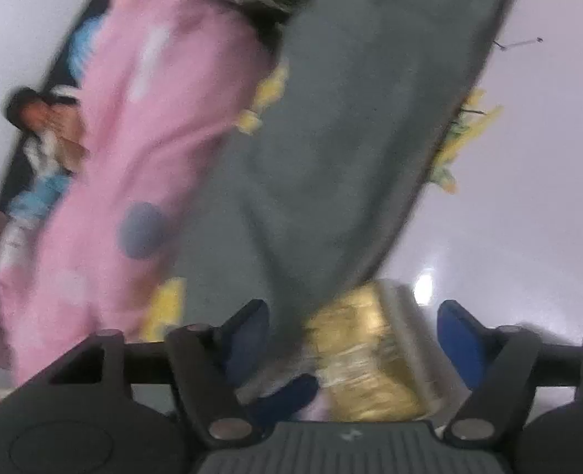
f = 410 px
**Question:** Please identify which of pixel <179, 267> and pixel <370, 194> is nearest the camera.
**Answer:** pixel <370, 194>

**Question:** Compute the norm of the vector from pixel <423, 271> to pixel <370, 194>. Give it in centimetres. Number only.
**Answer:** 5.6

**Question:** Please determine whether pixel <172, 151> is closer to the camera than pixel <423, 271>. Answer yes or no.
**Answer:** no

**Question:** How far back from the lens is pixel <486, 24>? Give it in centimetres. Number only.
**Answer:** 21.8

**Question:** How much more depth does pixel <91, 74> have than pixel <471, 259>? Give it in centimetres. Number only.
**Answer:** 38.0

